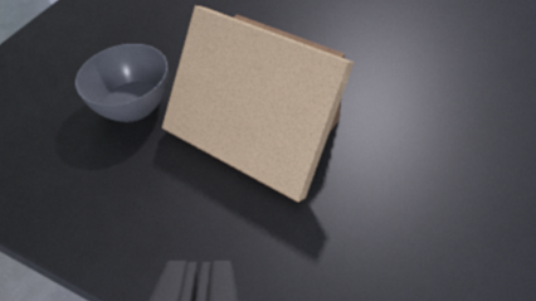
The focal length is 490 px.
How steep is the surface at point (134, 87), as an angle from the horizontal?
about 2 degrees
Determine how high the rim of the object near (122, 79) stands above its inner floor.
about 41 mm
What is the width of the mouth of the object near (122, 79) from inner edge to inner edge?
about 94 mm
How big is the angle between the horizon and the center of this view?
about 51 degrees
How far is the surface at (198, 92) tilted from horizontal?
about 53 degrees
